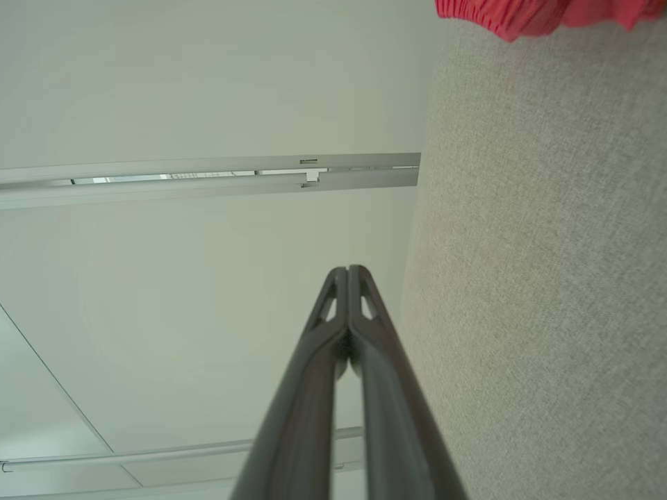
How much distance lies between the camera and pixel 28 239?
69.6cm

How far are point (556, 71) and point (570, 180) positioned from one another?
0.187ft

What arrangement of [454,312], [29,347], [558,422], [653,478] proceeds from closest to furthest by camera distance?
1. [653,478]
2. [558,422]
3. [454,312]
4. [29,347]

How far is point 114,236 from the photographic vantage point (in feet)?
2.331

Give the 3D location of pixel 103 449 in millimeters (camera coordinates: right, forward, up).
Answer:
(-820, 1196, -713)

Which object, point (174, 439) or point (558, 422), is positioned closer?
point (558, 422)

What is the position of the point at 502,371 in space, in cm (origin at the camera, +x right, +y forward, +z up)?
(11.5, 22.9, -8.3)

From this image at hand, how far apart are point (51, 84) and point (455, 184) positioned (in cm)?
65.8

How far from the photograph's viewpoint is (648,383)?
0.131 m

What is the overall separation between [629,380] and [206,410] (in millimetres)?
1200

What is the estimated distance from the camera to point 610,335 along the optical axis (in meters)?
0.147

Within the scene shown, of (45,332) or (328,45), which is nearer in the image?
(328,45)

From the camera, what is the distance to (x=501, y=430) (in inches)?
9.28

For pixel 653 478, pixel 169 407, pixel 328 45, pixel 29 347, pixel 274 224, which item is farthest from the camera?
pixel 169 407

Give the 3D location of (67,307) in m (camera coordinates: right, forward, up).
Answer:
(-0.635, 0.810, -0.139)

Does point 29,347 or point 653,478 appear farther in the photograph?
point 29,347

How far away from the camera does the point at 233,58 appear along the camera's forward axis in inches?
21.81

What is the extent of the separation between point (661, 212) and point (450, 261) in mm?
180

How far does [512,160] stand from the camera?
0.207 meters

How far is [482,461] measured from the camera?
0.266 m

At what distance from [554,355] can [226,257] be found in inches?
27.09

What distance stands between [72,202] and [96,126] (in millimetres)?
170

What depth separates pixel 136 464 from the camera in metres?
1.305
